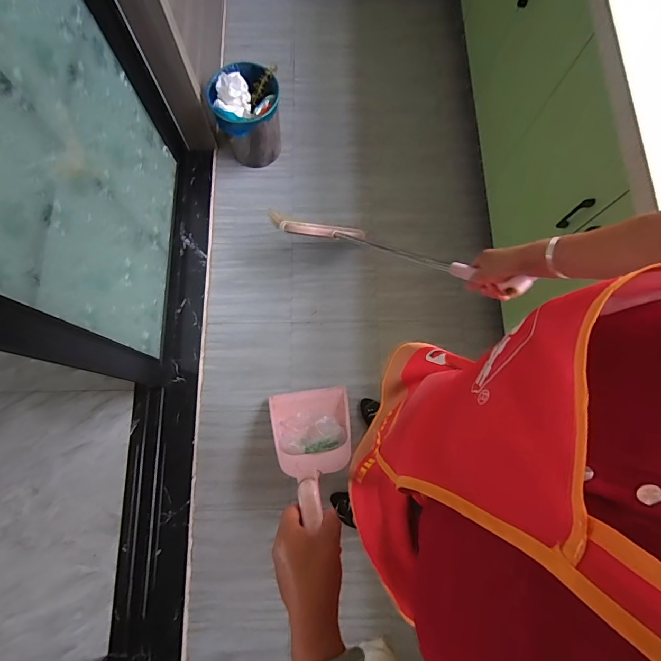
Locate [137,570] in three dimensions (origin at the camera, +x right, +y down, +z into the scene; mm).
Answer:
(-594, 738, 1192)

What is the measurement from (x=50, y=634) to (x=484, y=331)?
1690 millimetres

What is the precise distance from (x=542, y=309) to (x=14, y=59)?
899 mm

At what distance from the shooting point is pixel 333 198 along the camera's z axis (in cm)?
154.1

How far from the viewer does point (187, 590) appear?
1.190 m

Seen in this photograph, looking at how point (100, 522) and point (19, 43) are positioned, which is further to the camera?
point (100, 522)

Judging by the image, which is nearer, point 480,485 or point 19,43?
point 480,485

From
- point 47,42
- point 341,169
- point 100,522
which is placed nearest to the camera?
point 47,42

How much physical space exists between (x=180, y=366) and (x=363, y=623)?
3.259 ft

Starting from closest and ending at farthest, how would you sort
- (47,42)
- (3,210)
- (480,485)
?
(480,485), (3,210), (47,42)

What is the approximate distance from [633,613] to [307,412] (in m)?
1.169

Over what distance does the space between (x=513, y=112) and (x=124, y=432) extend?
1.642m

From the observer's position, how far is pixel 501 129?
1284 millimetres

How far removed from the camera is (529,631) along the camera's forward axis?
0.179m

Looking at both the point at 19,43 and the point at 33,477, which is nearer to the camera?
the point at 19,43

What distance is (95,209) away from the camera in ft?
3.014

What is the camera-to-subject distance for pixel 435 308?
1442 mm

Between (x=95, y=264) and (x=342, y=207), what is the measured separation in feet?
3.046

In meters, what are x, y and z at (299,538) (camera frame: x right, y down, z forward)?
(-0.031, 0.204, 0.380)

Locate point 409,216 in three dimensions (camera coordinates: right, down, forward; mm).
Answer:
(324, -469, 1590)

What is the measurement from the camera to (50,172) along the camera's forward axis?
0.763 meters

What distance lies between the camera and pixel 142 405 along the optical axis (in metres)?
1.285

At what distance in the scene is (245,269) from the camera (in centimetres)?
146.8
